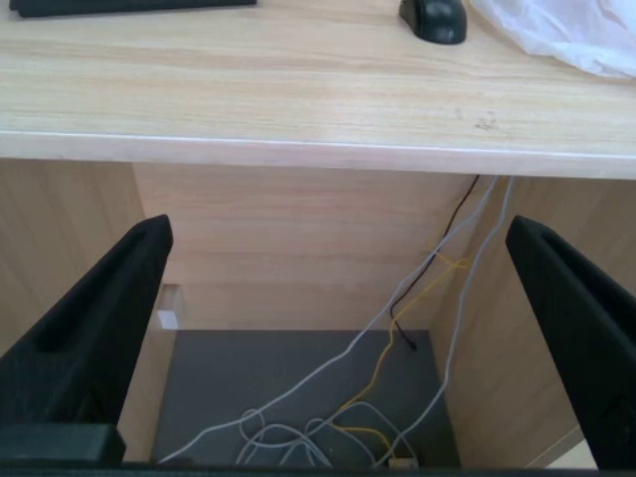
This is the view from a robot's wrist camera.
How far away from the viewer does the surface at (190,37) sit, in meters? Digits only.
0.362
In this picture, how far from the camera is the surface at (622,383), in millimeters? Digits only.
85
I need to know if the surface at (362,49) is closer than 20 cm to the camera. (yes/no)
No
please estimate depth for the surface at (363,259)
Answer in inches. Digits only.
38.0
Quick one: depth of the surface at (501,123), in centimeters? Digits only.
29.2
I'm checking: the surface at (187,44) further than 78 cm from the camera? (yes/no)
No
